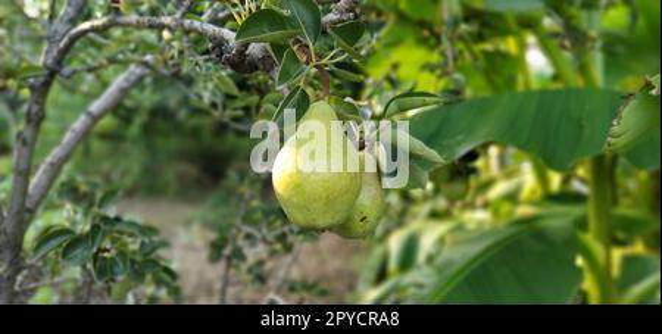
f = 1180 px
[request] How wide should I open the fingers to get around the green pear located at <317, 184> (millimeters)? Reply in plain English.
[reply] The span of the green pear located at <317, 184> from edge to edge is 68 millimetres.
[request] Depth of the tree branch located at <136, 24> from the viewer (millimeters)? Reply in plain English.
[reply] The tree branch located at <136, 24> sits 1140 millimetres from the camera.
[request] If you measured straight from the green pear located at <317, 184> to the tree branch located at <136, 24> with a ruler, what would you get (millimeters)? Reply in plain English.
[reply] As the crow flies, the green pear located at <317, 184> to the tree branch located at <136, 24> is 328 millimetres.
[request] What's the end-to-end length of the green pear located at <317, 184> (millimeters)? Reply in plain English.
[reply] At full length, the green pear located at <317, 184> measures close to 98 millimetres.
